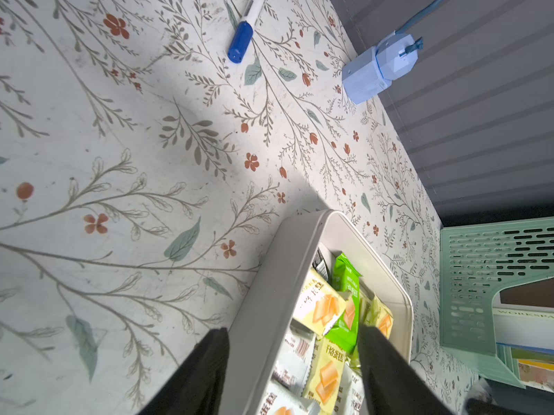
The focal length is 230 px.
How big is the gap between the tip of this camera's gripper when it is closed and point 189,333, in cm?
10.1

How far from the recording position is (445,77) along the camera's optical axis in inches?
15.80

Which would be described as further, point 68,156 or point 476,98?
point 476,98

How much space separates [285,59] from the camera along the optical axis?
27.8cm

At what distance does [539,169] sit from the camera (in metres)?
0.43

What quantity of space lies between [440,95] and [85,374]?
580 millimetres

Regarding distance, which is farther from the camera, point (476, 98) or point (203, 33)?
point (476, 98)

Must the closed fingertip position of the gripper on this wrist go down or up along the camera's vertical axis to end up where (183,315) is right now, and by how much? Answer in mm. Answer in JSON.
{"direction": "down", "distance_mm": 19}

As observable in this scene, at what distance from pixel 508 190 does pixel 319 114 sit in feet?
1.62

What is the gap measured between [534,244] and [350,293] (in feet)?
1.54

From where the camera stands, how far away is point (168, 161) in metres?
0.17

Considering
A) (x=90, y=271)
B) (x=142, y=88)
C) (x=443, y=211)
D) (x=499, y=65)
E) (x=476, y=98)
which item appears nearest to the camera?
(x=90, y=271)

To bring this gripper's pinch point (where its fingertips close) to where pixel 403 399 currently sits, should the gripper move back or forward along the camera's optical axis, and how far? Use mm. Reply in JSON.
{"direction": "back", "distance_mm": 37}

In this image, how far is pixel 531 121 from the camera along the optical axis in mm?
385

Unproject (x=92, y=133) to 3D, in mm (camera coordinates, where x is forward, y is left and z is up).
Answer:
(148, 111, 42)

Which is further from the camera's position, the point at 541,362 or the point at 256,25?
the point at 541,362

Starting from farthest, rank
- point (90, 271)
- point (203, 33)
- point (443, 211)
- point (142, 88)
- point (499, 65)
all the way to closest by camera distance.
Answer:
1. point (443, 211)
2. point (499, 65)
3. point (203, 33)
4. point (142, 88)
5. point (90, 271)

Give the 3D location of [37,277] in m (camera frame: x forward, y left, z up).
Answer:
(0.125, 0.120, -0.033)

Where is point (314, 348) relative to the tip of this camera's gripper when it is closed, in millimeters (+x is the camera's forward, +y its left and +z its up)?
(128, -32, -78)

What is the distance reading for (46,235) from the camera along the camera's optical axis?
0.13 m

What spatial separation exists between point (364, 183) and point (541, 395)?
719 millimetres

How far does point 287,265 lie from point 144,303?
9.8 cm

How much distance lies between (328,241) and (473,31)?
39.6 centimetres

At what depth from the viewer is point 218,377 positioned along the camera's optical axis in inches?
3.39

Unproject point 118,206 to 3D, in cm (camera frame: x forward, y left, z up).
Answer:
(15.1, 9.8, 0.0)

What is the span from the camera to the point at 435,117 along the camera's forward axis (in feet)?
1.48

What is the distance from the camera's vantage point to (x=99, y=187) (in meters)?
0.15
